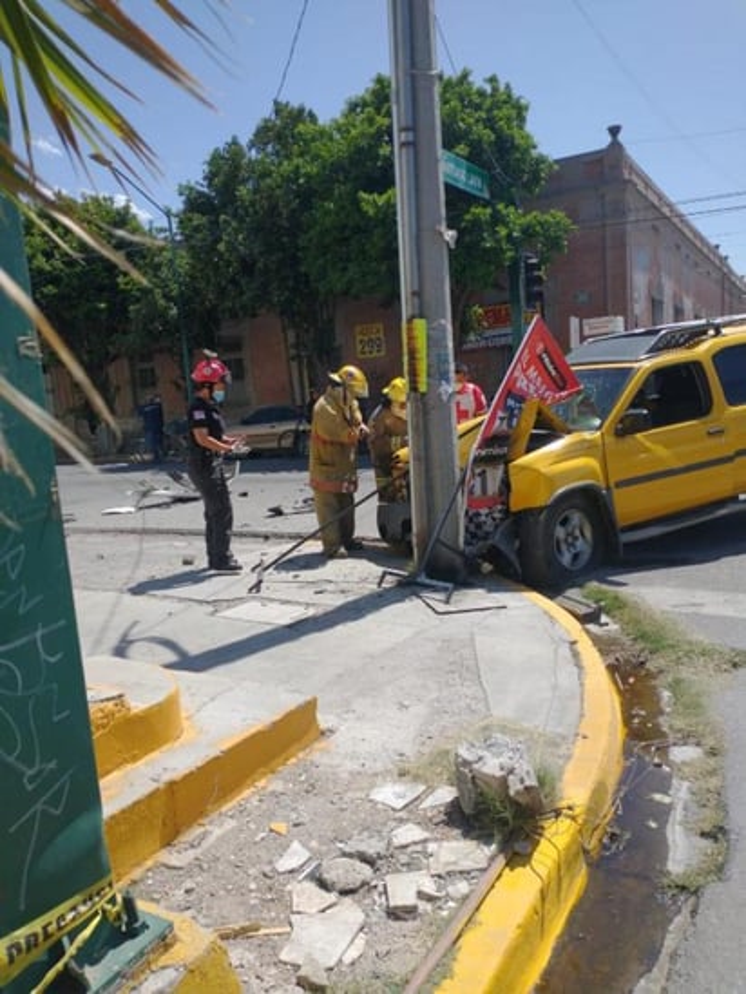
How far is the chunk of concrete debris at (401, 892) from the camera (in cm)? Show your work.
Endpoints: (403, 872), (403, 918)
Physical size ≈ 15.0 cm
Size in the image = 918 - 872 = 46 px
Focal length ≈ 790 px
Distance from the camera = focal length * physical size / size in the image = 790 * 15.0 / 46 = 257.6 cm
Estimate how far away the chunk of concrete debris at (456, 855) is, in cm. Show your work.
Endpoints: (428, 859), (491, 854)
Physical size ≈ 22.2 cm
Size in the image = sqrt((491 - 428)^2 + (859 - 854)^2) = 63 px
Distance from the camera = focal length * physical size / size in the image = 790 * 22.2 / 63 = 278.4 cm
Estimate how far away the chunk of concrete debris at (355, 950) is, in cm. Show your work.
Endpoints: (365, 933), (342, 965)
Physical size ≈ 11.6 cm
Size in the image = sqrt((365 - 342)^2 + (965 - 933)^2) = 39 px
Distance from the camera = focal length * physical size / size in the image = 790 * 11.6 / 39 = 235.0 cm
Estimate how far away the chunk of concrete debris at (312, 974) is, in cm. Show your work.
Endpoints: (312, 959), (312, 993)
Physical size ≈ 9.7 cm
Size in the image = 993 - 959 = 34 px
Distance from the camera = focal length * physical size / size in the image = 790 * 9.7 / 34 = 225.4 cm
